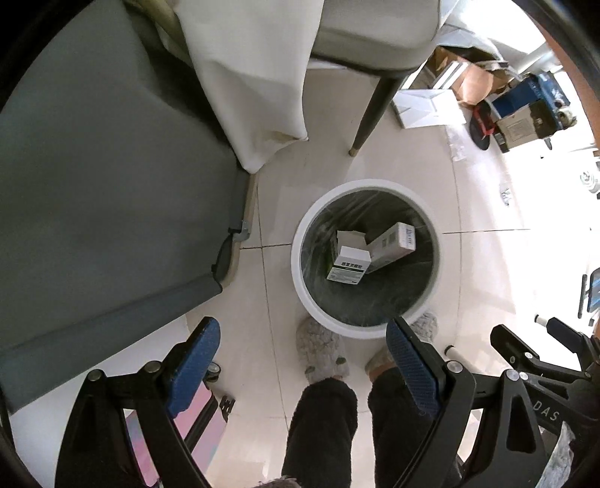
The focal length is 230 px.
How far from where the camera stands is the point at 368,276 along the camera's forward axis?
0.50 m

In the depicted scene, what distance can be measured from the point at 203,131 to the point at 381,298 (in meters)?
0.42

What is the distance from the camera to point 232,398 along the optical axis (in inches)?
24.76

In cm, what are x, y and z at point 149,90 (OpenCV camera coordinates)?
(-16.5, -17.7, 15.8)

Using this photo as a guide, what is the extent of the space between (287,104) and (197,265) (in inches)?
12.59

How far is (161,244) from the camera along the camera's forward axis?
27.6 centimetres

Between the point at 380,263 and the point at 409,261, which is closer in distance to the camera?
the point at 409,261

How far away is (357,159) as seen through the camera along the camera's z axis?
554 mm

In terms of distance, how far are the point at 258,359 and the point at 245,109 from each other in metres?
0.61

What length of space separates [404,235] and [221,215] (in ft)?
1.18

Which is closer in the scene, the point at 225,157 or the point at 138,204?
the point at 138,204

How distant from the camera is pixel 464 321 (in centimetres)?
58.7

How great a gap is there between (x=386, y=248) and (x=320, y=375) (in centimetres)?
36.7

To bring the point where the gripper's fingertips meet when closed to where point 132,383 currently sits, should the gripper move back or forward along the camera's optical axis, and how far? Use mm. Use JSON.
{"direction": "back", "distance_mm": 74}

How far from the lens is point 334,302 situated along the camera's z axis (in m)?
0.41

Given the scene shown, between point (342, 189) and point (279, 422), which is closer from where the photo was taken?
point (342, 189)

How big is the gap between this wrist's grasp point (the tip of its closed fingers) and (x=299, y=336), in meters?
0.49

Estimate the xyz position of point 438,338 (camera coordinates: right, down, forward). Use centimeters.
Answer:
(42.6, 26.0, 59.4)

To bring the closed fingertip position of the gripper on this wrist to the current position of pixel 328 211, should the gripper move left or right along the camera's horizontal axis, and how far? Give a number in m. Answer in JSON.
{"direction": "right", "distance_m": 0.043}

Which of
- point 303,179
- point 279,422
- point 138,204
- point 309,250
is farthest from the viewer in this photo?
point 279,422

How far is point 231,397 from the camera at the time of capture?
629 millimetres

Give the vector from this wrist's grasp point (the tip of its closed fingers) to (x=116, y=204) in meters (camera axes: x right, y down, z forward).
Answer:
(-0.191, -0.087, 0.046)

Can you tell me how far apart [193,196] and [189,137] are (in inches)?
3.79

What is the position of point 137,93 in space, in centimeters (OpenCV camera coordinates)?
(-16.9, -16.5, 14.5)

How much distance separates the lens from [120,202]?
0.597 feet

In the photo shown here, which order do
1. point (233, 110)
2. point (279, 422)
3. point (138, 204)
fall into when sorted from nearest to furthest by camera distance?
point (138, 204)
point (233, 110)
point (279, 422)

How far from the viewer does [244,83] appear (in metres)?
0.21
